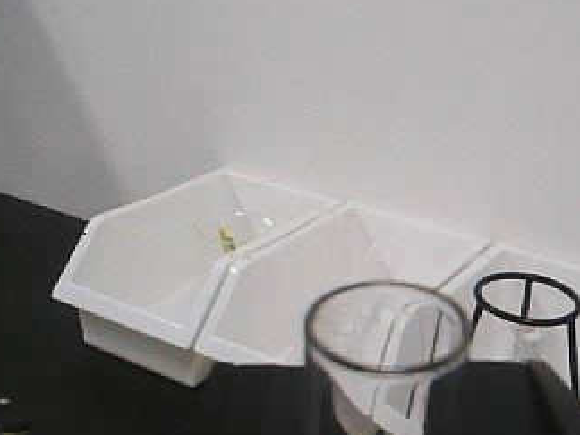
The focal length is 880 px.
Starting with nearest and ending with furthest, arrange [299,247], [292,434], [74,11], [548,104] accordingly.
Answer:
[292,434] → [548,104] → [299,247] → [74,11]

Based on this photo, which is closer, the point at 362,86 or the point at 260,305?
the point at 260,305

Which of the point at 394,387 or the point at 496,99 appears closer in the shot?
the point at 394,387

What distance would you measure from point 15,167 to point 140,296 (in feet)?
1.25

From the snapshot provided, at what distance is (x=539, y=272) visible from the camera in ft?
2.56

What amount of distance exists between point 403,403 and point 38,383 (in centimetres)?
72.4

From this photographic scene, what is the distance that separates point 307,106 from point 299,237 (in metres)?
0.15

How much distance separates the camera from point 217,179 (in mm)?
951

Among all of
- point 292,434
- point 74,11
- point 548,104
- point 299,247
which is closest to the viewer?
point 292,434

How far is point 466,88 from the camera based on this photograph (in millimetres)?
787

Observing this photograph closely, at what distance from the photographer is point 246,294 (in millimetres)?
750

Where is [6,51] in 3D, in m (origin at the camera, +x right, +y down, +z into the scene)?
(-0.343, -0.204, 1.118)

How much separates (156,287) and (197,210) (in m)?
0.09

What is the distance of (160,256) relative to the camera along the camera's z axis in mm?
897

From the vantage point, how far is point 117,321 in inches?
30.14

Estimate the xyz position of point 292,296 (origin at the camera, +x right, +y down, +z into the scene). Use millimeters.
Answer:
(3, 72, 809)

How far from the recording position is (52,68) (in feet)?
3.55

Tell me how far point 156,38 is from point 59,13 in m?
0.14

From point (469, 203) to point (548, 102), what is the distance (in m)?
0.12

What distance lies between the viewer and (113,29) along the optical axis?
1.01 meters

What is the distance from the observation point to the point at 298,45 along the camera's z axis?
34.53 inches

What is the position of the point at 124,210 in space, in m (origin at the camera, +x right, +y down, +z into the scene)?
(-0.154, -0.007, 0.851)

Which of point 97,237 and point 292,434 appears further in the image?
point 97,237
